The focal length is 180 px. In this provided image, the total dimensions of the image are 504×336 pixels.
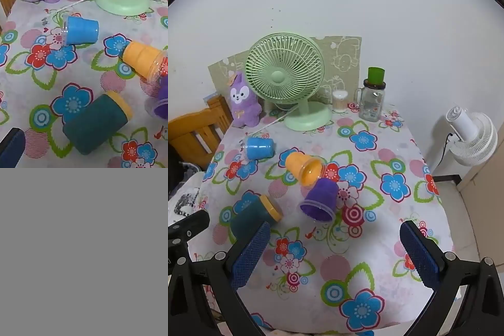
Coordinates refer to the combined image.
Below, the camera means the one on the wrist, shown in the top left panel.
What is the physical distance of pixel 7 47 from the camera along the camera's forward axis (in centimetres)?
42.2

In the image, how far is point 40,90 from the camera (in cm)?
36.3

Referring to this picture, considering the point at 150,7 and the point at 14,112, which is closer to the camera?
the point at 14,112

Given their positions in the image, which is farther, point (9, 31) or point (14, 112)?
point (9, 31)

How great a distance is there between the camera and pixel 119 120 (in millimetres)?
279

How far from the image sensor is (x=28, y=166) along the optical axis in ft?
0.95

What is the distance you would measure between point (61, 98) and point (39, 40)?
173 mm

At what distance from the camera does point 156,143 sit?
301 mm

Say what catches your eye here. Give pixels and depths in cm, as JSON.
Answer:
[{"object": "orange cup", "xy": [147, 58], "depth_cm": 32.1}, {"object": "blue cup", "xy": [82, 30], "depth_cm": 37.3}]

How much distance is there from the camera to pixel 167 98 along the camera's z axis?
0.27 metres

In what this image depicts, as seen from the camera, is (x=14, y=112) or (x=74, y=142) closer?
(x=74, y=142)

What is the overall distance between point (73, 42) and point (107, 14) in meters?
0.16

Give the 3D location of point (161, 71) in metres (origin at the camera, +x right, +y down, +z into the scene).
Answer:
(0.180, -0.028, 0.376)

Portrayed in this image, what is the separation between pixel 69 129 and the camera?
0.27 metres

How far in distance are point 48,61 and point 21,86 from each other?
0.282ft

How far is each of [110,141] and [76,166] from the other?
0.08 metres

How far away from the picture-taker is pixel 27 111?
34.0 cm

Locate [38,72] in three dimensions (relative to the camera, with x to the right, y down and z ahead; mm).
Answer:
(-102, -25, 383)
